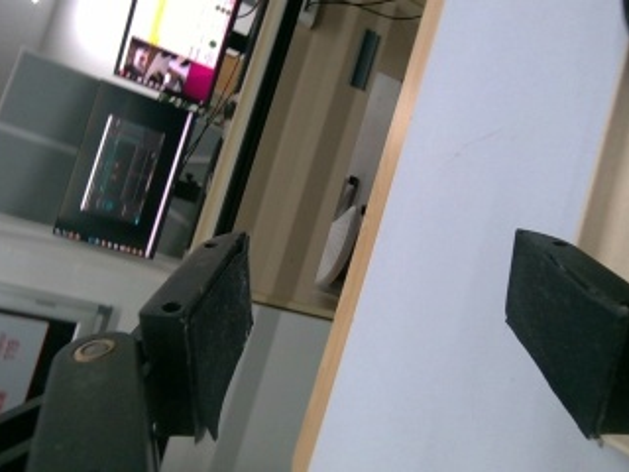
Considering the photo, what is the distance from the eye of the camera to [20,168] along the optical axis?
173.6cm

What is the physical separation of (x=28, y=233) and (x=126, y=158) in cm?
41.4

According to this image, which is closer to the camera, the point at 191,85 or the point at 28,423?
the point at 28,423

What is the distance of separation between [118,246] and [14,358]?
1.572 feet

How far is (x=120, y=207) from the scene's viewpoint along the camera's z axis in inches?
62.12

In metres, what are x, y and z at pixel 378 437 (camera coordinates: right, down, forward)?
(0.047, 0.147, 0.309)

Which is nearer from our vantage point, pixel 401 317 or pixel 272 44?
pixel 401 317

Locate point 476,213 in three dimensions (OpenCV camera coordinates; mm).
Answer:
(105, -15, 270)

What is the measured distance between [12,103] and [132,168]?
591 mm

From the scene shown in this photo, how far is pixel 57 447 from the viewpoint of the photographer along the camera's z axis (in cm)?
5.1

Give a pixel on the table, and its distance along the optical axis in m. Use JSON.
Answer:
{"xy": [470, 244], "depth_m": 0.267}

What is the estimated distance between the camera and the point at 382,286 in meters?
0.361

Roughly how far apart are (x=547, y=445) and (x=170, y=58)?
1.676 meters

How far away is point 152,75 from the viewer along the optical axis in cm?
155.5

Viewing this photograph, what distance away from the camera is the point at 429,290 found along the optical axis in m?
0.296

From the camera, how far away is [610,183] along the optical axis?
0.177 metres

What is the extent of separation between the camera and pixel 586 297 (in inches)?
2.83

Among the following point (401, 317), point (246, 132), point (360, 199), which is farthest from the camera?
point (360, 199)
